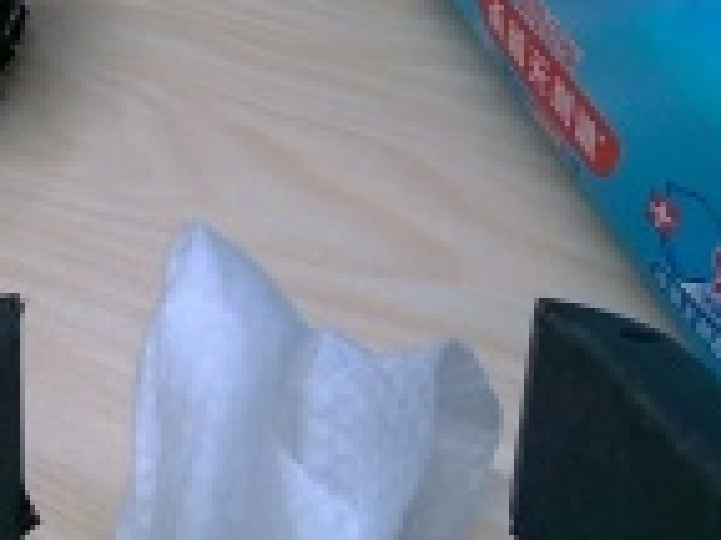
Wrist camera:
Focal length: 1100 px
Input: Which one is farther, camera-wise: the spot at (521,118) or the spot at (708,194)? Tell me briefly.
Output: the spot at (521,118)
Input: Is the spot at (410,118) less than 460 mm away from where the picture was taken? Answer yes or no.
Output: yes
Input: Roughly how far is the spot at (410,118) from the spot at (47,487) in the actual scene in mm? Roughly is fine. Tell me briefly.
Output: Looks like 116 mm.
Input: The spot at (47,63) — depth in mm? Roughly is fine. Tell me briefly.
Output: 273 mm.
